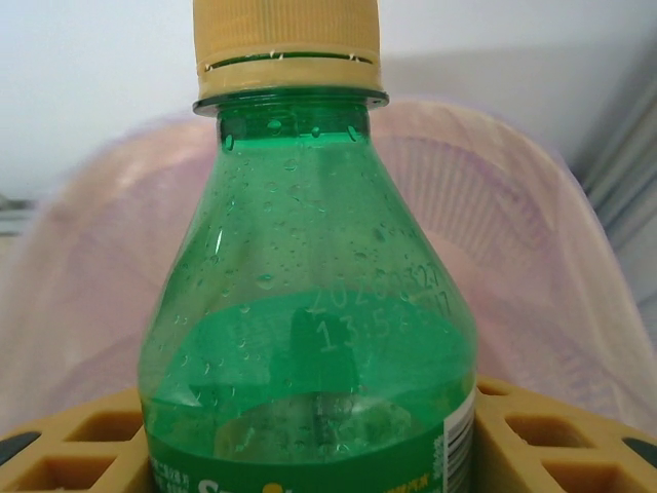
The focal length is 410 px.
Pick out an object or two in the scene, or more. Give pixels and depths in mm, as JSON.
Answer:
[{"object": "green bottle", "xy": [308, 339], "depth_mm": 58}, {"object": "liner", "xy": [554, 257], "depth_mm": 176}]

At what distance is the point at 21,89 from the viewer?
0.482 m

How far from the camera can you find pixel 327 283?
61mm

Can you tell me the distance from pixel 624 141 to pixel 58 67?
0.626 m

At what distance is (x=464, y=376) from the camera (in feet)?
0.209

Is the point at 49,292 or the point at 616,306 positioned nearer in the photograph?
the point at 616,306

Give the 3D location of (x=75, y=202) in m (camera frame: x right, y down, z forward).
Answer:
(-0.121, -0.020, 0.194)

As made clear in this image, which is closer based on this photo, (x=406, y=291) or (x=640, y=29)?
(x=406, y=291)

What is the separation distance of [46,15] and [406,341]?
19.79 inches

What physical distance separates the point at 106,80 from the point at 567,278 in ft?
1.650

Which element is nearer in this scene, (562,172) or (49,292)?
(562,172)

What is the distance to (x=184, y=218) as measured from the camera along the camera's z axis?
0.741ft

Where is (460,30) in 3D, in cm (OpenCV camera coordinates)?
(12.9, -20.5, 38.6)

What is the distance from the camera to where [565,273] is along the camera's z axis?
0.567ft

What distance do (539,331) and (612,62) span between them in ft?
1.164

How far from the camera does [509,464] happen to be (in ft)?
0.184

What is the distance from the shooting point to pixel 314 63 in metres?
0.064

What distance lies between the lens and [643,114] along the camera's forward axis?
404mm
